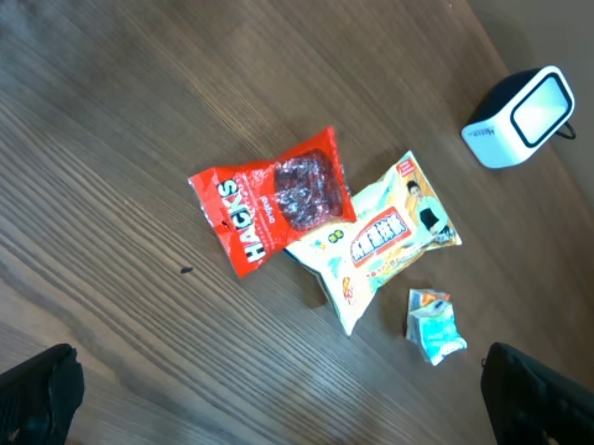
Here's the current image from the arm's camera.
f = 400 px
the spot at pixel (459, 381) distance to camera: 25in
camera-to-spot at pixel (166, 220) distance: 16in
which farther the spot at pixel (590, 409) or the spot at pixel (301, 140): The spot at pixel (301, 140)
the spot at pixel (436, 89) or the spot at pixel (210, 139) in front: The spot at pixel (210, 139)
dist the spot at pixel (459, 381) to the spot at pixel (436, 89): 17in
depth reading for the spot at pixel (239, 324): 17in
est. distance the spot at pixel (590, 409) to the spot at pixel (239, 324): 16in
